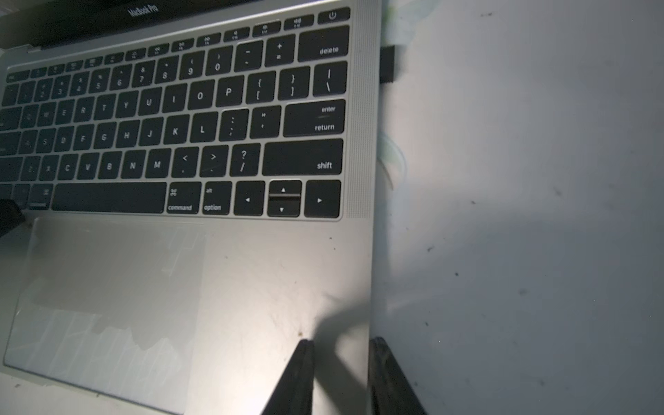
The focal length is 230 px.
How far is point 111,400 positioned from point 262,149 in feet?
0.493

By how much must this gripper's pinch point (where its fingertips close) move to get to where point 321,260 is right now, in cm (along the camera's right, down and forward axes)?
(-0.7, -3.0, 1.4)

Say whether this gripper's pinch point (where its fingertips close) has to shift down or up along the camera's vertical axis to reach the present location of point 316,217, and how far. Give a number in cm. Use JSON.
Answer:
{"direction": "up", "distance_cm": 4.9}

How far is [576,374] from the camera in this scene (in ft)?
0.276

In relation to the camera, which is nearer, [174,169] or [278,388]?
[278,388]

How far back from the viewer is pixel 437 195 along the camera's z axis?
10.7cm

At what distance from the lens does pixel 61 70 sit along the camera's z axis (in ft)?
0.554

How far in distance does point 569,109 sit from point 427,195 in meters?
0.065

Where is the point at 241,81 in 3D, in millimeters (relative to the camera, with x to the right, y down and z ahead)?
(-53, -70, 133)

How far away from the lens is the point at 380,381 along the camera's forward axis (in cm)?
7.3

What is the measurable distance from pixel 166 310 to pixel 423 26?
0.193 metres

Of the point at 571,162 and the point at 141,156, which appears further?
the point at 141,156

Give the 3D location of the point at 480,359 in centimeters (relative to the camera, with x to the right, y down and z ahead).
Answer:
(5.8, 5.4, 9.2)

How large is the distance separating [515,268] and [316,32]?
142mm

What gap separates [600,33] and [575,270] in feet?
0.310

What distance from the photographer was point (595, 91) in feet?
0.314

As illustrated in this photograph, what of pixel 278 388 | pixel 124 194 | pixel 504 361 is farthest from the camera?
pixel 124 194

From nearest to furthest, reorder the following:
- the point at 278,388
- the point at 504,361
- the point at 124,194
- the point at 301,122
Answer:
the point at 278,388, the point at 504,361, the point at 301,122, the point at 124,194

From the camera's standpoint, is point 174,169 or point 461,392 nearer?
point 461,392

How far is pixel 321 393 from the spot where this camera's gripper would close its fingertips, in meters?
0.024

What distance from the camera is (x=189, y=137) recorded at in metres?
0.136

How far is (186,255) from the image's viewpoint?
126mm

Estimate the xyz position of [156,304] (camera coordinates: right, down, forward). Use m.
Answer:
(-0.098, 0.047, 0.128)

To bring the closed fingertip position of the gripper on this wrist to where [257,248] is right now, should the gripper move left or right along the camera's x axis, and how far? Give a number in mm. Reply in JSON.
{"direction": "left", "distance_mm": 39}

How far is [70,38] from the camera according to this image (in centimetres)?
17.2

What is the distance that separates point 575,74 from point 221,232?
17.5cm

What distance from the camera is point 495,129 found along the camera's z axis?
10.4 cm
